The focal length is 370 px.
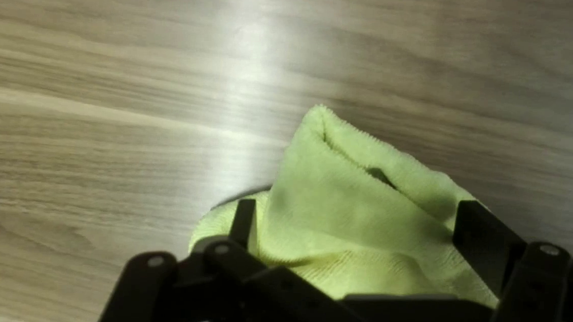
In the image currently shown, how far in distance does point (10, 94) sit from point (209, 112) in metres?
0.14

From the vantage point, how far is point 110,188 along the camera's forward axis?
247mm

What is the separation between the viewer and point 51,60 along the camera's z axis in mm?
239

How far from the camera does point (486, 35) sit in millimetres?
207

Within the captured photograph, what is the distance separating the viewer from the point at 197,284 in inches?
4.32

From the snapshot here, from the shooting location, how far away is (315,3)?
0.705ft

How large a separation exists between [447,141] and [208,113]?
5.68 inches

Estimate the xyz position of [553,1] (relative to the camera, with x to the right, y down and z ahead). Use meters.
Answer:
(0.144, -0.086, 0.200)

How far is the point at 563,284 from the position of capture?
93mm

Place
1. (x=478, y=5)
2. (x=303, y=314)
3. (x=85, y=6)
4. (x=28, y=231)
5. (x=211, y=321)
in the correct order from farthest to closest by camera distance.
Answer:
1. (x=28, y=231)
2. (x=85, y=6)
3. (x=478, y=5)
4. (x=211, y=321)
5. (x=303, y=314)

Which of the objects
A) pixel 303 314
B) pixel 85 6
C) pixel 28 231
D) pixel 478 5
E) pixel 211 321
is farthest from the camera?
pixel 28 231

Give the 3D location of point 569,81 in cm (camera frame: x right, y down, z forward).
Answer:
(15.6, -4.4, 20.5)

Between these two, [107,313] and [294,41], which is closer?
[107,313]

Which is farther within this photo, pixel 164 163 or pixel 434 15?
pixel 164 163

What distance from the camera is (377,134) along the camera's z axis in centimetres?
22.2

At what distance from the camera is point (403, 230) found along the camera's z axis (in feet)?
0.58

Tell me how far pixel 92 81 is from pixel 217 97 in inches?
3.24

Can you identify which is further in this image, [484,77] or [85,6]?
[85,6]

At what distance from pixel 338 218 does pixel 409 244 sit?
35 millimetres

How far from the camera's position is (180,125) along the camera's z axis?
0.772 ft

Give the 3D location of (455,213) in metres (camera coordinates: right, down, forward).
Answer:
(0.079, 0.025, 0.174)

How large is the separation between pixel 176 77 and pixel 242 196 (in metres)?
0.09

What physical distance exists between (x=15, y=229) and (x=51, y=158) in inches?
2.35
